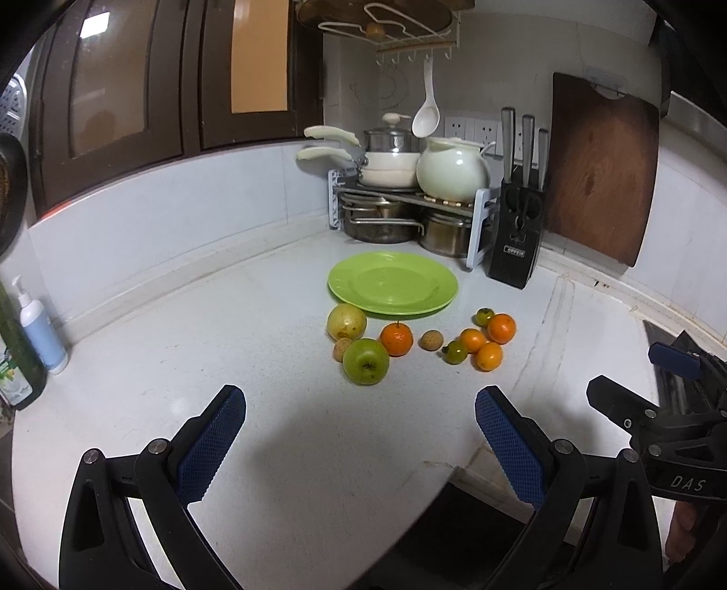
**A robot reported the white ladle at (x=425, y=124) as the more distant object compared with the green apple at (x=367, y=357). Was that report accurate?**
yes

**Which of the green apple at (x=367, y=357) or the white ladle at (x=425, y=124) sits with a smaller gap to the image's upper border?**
the white ladle

